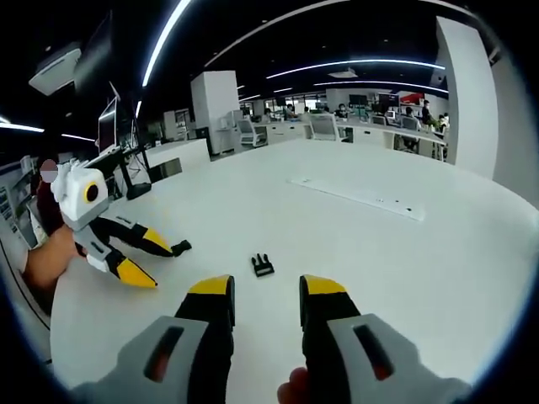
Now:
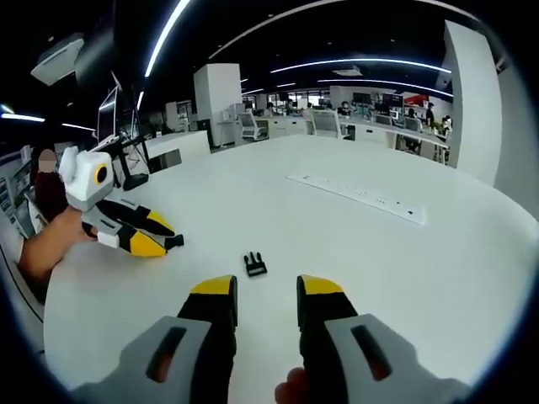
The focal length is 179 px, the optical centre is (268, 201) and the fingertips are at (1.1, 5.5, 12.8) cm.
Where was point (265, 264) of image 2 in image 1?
[272, 264]
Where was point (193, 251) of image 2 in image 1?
[197, 257]
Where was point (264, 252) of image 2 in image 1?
[269, 254]
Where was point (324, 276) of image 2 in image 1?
[327, 276]
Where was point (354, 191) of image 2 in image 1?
[354, 192]
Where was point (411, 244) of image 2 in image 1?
[410, 240]
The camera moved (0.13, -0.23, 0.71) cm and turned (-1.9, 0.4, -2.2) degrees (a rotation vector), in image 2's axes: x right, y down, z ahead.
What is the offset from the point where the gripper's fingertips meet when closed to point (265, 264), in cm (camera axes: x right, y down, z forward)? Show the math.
In image 1: (272, 264)
Lens distortion: small
Corrected for the turn = (272, 264) rotated by (1.9, -0.4, 2.2) degrees = (268, 257)
Shift in y = 257 - 264 = -7 px, too small to triangulate
Depth by eye: about 18.5 cm
Right of the camera: about -0.3 cm
Down from the camera: about 6.8 cm
From the fingertips = (right, down, depth) - fingertips = (-0.3, 6.8, 18.5) - (1.1, 5.5, 12.8) = (-1.4, 1.3, 5.7) cm
Is that point where the fingertips would close? no
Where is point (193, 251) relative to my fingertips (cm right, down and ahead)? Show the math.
In image 1: (197, 257)
Lens distortion: small
Corrected for the turn = (197, 257) rotated by (1.9, -0.4, 2.2) degrees = (194, 248)
Shift in y = 248 - 251 = -3 px, too small to triangulate
Depth by eye: about 20.9 cm
Right of the camera: about -9.7 cm
Down from the camera: about 6.4 cm
From the fingertips = (right, down, depth) - fingertips = (-9.7, 6.4, 20.9) - (1.1, 5.5, 12.8) = (-10.8, 0.9, 8.1) cm
Is that point where the fingertips would close? no
